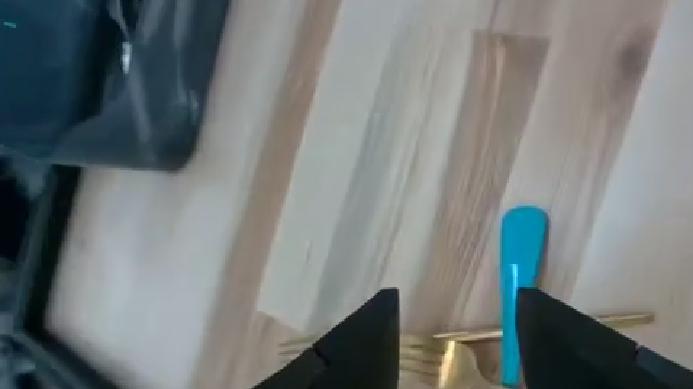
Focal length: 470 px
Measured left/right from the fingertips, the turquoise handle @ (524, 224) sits 0.039m to the right.
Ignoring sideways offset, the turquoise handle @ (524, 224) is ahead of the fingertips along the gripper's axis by 0.105m.
